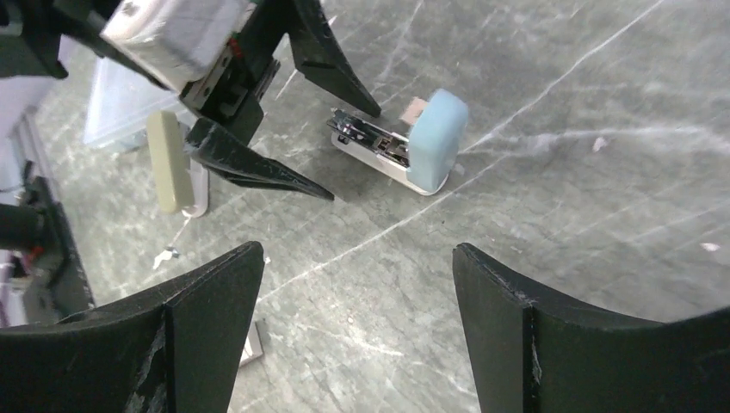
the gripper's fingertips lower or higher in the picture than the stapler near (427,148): lower
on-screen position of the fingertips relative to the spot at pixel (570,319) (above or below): above
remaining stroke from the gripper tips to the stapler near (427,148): 6.0 centimeters
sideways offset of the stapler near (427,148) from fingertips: right: 3.3 centimeters
